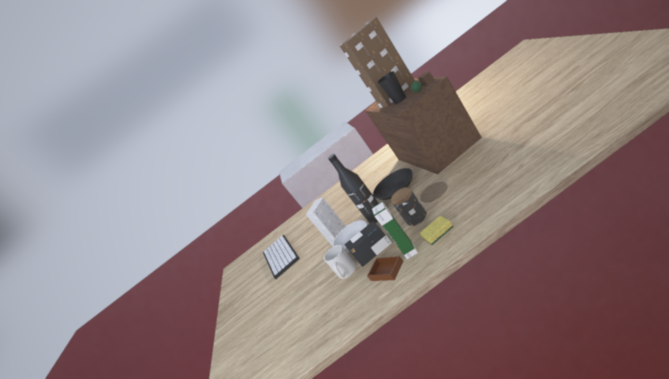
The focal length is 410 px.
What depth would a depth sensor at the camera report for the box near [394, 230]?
~118 centimeters

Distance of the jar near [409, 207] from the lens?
~130 centimeters

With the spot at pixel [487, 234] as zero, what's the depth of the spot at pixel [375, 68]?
~44 centimeters

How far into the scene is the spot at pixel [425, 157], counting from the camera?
~150 centimeters

